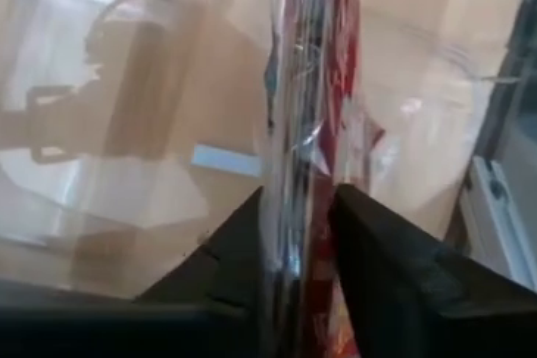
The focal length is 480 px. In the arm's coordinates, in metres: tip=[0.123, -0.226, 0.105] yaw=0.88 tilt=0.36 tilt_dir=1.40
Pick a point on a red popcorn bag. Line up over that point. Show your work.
Red popcorn bag: pixel (311, 121)
Going straight down, the gripper lands at: (205, 126)
Gap right in the image ≈ -0.004 m
Gap up in the image ≈ 0.022 m
Image right, in the arm's axes = (cos(yaw), sin(yaw)) = (cos(0.88), sin(0.88)) = (0.637, 0.771)
Image up, in the arm's axes = (-sin(yaw), cos(yaw)) = (-0.771, 0.637)
Move = gap right × image right + gap up × image up = -0.004 × (0.637, 0.771) + 0.022 × (-0.771, 0.637) = (-0.020, 0.011) m
New position = tip + move = (0.123, -0.226) + (-0.020, 0.011) = (0.103, -0.215) m
Length of the move = √((-0.020)² + 0.011²) = 0.023 m
Lined up to begin with (within 0.02 m)? 0.023 ≥ 0.02, so no
